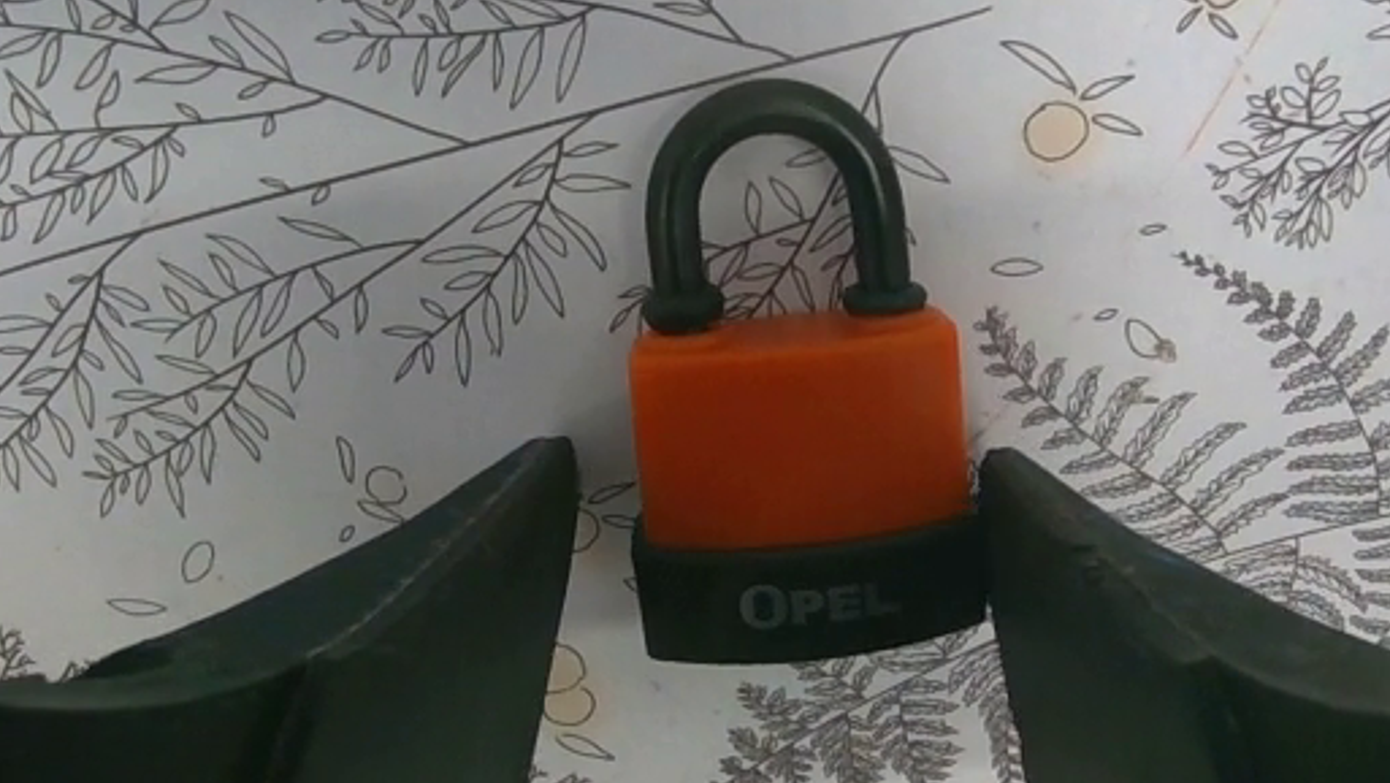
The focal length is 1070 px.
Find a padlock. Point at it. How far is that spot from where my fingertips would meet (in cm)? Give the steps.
Where the fingertips would meet: at (773, 469), depth ≈ 14.9 cm
Padlock: at (800, 445), depth ≈ 12.9 cm
Ahead = object depth − fingertip depth = 12.9 − 14.9 = -2.0 cm
Right of the fingertips ≈ 0.3 cm
Down from the fingertips ≈ -0.5 cm
Distance = √(ahead² + right² + down²) = √((-2.0)² + 0.3² + (-0.5)²) = 2.1 cm
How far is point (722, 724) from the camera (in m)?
0.167
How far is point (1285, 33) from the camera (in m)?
0.139
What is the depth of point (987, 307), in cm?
14.8
